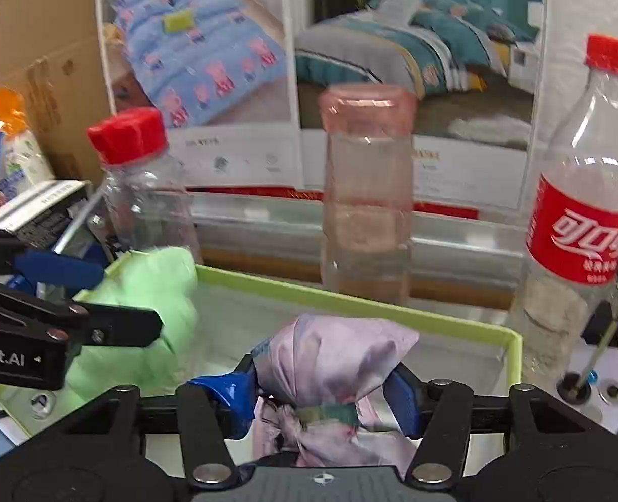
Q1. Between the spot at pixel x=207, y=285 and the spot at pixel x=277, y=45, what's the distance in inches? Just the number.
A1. 7.7

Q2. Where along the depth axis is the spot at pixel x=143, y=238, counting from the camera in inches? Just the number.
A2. 10.7

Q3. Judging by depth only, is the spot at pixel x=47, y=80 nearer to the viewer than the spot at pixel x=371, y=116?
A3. No

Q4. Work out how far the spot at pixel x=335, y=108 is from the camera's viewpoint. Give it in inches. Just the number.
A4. 7.0

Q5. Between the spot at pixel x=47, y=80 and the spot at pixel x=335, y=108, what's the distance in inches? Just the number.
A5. 16.5

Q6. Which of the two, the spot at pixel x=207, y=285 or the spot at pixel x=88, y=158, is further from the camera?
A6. spot at pixel x=88, y=158

